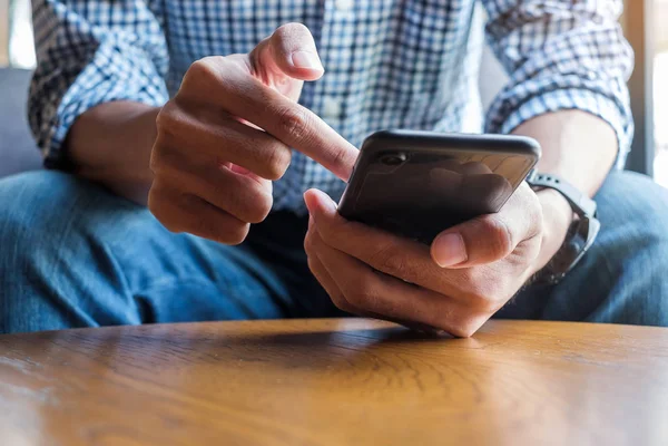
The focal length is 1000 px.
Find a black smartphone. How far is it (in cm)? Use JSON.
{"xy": [434, 180], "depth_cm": 39.8}
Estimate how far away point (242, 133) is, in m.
0.435
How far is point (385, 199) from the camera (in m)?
0.414
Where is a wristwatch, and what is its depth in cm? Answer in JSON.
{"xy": [576, 229], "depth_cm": 53.7}
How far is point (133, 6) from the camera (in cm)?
66.4
